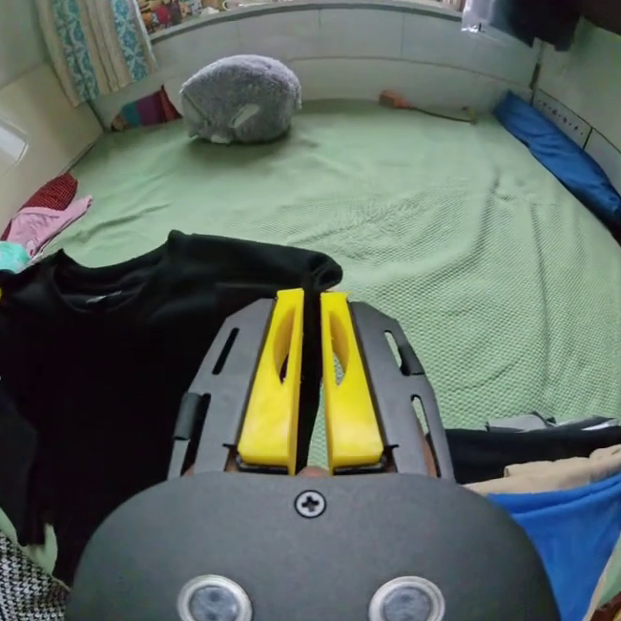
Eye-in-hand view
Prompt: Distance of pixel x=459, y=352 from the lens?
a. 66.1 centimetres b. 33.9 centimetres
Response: b

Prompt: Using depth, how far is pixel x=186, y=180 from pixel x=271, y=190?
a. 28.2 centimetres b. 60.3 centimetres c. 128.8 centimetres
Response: a

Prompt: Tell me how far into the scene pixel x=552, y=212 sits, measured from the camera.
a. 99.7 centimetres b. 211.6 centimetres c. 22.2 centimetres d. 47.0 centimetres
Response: d

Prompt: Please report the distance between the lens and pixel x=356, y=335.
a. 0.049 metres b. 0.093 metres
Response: b

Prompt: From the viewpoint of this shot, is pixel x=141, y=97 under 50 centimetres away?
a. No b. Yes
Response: a

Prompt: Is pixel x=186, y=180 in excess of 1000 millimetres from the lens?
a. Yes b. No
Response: b

